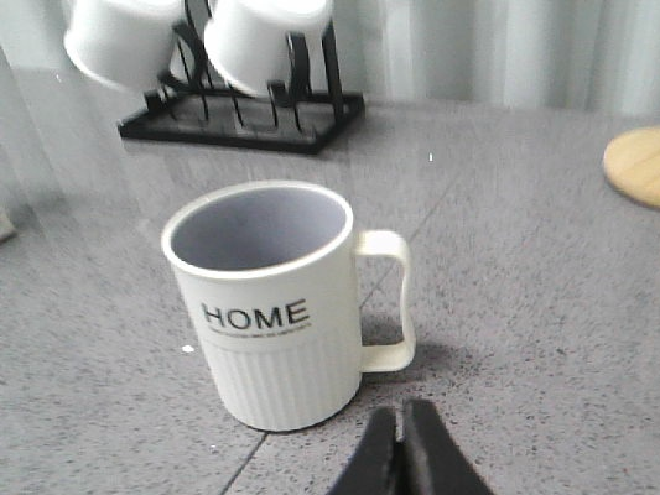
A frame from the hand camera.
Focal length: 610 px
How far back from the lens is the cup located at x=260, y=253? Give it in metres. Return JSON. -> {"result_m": 0.297}
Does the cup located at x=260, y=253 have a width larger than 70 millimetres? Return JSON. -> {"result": true}
